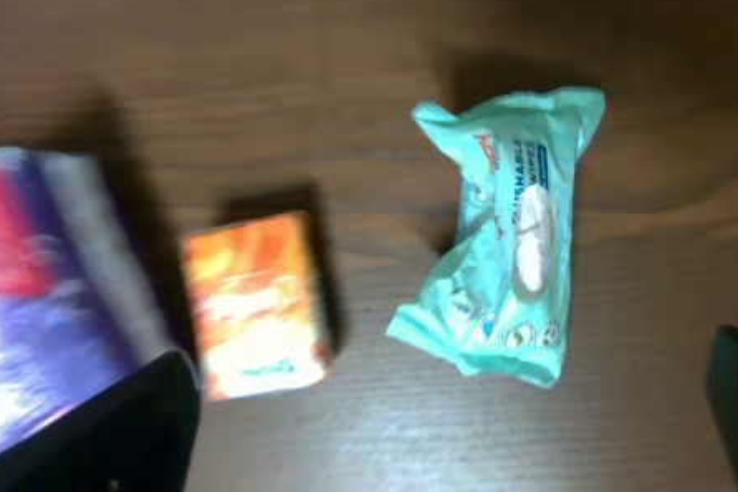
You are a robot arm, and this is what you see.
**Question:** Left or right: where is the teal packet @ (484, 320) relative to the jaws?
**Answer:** right

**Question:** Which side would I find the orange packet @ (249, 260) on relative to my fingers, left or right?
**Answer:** left

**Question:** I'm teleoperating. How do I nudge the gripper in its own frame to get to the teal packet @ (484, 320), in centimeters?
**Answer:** right: 1.8 centimeters, down: 6.2 centimeters, forward: 9.8 centimeters

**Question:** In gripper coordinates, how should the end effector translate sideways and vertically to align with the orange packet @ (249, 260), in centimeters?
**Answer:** left: 8.0 centimeters, down: 4.9 centimeters

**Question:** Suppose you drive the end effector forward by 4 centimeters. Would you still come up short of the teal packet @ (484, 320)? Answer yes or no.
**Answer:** yes

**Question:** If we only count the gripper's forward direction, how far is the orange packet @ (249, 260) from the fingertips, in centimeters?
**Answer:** 12.1 centimeters

